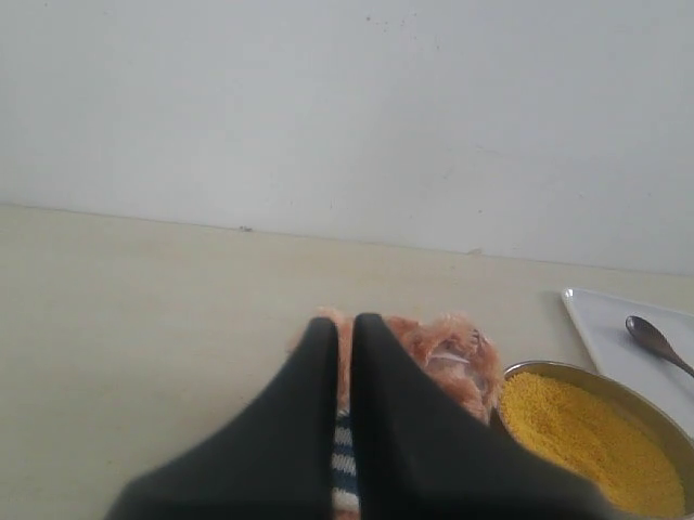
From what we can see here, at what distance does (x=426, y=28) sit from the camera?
60.5 centimetres

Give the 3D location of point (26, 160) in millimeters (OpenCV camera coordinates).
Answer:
(-362, -86, 614)

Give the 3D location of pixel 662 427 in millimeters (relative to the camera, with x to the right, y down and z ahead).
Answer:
(228, 138, 388)

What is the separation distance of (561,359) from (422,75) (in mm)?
351

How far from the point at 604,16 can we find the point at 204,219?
1.761 ft

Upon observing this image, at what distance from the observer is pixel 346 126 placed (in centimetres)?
64.9

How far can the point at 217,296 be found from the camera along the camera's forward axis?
1.767 ft

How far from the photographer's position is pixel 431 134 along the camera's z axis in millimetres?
670

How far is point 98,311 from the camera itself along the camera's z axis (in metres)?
0.482

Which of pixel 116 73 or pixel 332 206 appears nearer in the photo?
pixel 116 73

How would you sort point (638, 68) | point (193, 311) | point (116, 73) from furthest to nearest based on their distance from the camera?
point (638, 68) → point (116, 73) → point (193, 311)

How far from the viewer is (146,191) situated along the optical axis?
653 millimetres

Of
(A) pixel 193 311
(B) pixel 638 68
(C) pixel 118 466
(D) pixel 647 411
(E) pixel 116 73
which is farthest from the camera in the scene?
(B) pixel 638 68

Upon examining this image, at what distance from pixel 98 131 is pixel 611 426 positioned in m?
0.581

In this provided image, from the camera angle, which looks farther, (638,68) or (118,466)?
(638,68)

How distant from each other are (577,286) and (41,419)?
0.643 m

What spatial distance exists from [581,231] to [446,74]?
1.063ft

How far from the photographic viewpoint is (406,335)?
35.6 cm

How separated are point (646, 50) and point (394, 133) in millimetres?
319

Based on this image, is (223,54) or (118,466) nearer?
(118,466)

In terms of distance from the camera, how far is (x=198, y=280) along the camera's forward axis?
0.562 metres

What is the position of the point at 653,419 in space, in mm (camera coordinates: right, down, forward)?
(226, 135, 395)

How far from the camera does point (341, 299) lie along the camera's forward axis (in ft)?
1.906
